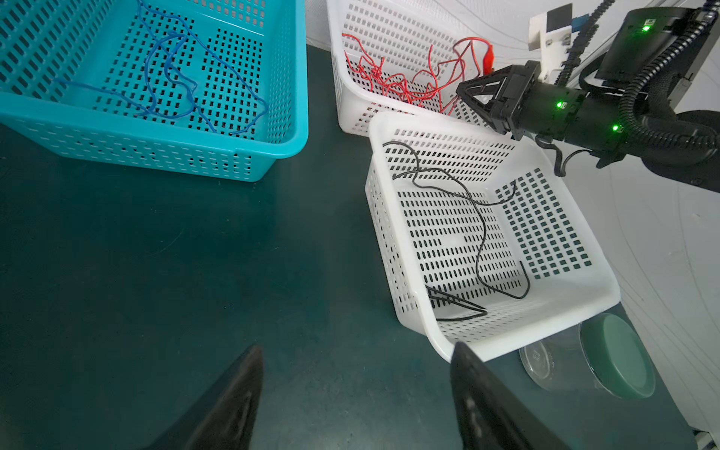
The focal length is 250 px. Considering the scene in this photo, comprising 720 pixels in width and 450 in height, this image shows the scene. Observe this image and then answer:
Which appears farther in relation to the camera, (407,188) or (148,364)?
(407,188)

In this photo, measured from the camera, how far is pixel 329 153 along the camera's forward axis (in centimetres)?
38.8

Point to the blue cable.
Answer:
[170,70]

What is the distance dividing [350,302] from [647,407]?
1.776ft

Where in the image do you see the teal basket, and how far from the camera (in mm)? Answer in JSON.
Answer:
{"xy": [156, 134], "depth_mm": 189}

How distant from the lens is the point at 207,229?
27.3 centimetres

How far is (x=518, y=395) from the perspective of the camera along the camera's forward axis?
0.33 metres

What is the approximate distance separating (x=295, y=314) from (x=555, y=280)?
395mm

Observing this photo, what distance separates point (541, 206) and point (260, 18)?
548mm

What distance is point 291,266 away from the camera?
29.1 centimetres

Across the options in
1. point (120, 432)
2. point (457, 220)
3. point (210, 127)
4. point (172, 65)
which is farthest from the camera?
point (457, 220)

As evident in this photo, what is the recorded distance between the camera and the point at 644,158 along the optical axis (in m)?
0.24

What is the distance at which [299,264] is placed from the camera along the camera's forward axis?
295 millimetres

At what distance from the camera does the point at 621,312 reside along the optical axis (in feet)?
1.70

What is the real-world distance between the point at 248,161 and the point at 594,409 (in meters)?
0.57

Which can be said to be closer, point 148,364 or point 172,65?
point 148,364

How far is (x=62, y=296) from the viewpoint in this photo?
0.679ft

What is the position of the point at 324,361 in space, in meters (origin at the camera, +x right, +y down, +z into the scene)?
(-0.032, 0.140, 0.262)

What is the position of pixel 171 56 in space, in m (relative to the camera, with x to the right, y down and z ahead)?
(-0.246, -0.202, 0.339)

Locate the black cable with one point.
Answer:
[484,233]
